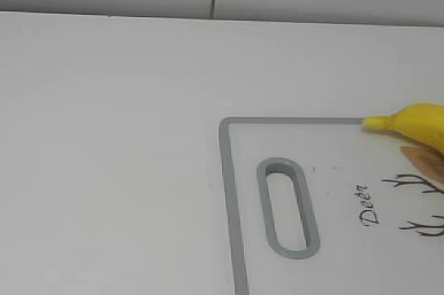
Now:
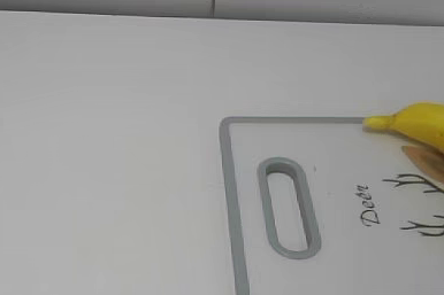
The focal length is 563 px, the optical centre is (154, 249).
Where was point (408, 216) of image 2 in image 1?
[407, 216]
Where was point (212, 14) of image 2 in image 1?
[211, 14]
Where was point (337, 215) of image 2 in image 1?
[336, 215]
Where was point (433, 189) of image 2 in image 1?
[431, 190]
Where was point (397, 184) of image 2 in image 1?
[396, 184]
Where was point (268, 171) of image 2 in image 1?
[268, 171]
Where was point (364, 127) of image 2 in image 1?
[362, 128]
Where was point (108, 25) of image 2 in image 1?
[108, 26]
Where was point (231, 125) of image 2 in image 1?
[231, 126]
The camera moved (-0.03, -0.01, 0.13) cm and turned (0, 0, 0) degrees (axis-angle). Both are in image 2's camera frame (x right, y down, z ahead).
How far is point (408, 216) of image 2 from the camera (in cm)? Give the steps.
Same point in image 1: (407, 216)
Lens distortion: small
Corrected for the turn = (407, 216) rotated by (0, 0, 0) degrees = (407, 216)
Disparity in x = 407 - 408 = -1 px, too small to triangulate
Depth ≈ 45.5 cm
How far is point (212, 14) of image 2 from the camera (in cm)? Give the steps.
Same point in image 1: (211, 14)
Lens distortion: small
Corrected for the turn = (211, 14) rotated by (0, 0, 0) degrees = (211, 14)
Disparity in x = 211 - 212 = -1 px, too small to triangulate
Depth ≈ 68.2 cm
